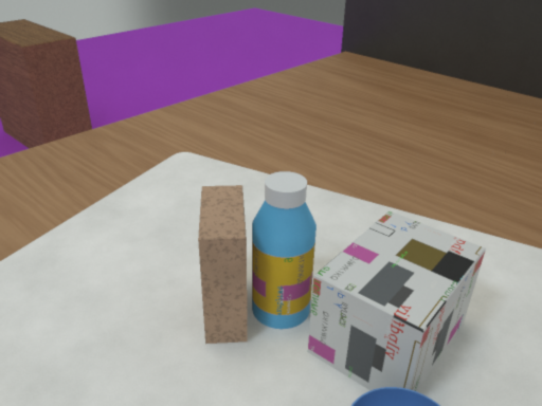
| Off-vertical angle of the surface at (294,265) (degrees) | 0 degrees |
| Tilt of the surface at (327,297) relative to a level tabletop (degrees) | 90 degrees |
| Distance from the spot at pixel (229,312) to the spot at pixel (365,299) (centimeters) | 10.5 cm |
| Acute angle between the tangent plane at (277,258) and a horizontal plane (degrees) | 89 degrees |
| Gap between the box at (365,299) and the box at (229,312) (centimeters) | 4.6 cm |
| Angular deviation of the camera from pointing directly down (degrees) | 58 degrees |
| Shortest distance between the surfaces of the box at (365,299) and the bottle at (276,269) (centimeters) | 2.1 cm |
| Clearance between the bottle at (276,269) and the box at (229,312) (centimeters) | 0.5 cm |
